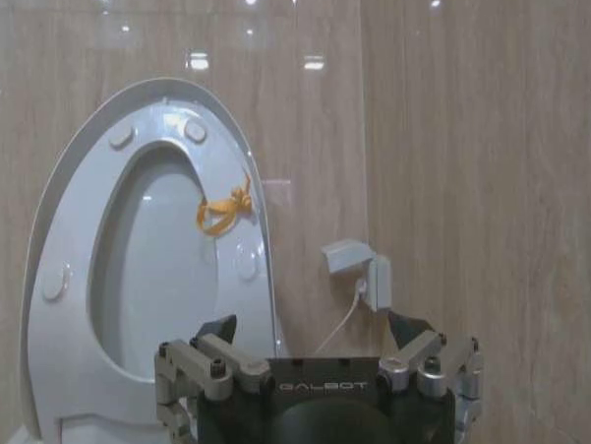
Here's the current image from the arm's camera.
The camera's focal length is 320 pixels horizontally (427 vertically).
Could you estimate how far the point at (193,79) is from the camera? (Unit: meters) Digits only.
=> 0.830
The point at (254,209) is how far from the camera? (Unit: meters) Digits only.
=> 0.527
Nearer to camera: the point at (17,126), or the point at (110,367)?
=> point at (110,367)
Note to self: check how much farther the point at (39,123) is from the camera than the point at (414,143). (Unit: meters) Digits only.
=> 0.170
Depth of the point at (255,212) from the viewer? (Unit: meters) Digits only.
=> 0.525
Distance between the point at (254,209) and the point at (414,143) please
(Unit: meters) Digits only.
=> 0.319
